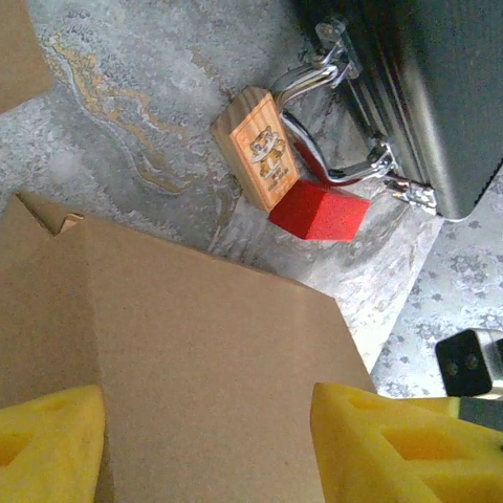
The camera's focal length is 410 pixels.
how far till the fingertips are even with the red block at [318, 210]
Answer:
148mm.
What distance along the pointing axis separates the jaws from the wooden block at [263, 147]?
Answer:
The wooden block at [263, 147] is 131mm ahead.
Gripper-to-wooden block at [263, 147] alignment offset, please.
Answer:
28mm right and 32mm up, roughly.
